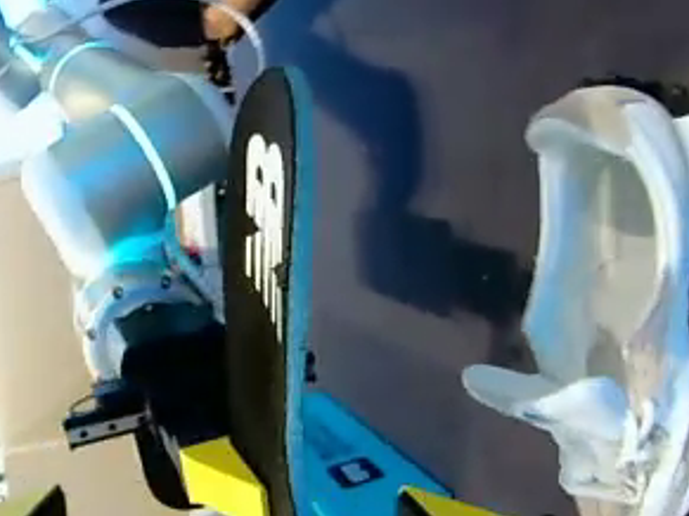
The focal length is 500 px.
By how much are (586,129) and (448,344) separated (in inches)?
12.99

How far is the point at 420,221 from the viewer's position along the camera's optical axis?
0.520 meters

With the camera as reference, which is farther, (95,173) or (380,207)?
(380,207)

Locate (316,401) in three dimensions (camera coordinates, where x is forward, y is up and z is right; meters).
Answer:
(0.774, -0.227, -0.041)

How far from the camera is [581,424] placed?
0.194 m

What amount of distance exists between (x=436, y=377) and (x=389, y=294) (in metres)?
0.120

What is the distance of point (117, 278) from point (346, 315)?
0.414m

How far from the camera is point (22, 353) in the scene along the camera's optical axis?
208.9 cm

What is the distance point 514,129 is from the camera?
1.257ft

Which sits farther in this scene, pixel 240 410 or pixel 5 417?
pixel 5 417

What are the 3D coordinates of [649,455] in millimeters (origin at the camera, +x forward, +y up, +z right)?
(212, -94, 166)

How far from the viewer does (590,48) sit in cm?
29.9

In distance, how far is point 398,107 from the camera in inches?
20.51

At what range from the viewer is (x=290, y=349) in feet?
0.417

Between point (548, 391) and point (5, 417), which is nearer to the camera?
point (548, 391)

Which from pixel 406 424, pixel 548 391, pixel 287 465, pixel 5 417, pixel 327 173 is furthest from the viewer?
pixel 5 417

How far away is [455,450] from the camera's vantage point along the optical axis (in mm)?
501

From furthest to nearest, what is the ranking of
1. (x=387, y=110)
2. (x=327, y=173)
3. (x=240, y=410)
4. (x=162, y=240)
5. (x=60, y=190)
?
(x=327, y=173) > (x=387, y=110) > (x=162, y=240) > (x=60, y=190) > (x=240, y=410)

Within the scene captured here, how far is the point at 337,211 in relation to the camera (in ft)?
2.246

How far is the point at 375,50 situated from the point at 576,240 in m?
0.357

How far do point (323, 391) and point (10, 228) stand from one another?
185.9cm

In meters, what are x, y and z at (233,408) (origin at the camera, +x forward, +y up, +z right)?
(0.173, -0.055, -0.039)

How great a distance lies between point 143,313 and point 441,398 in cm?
34.5
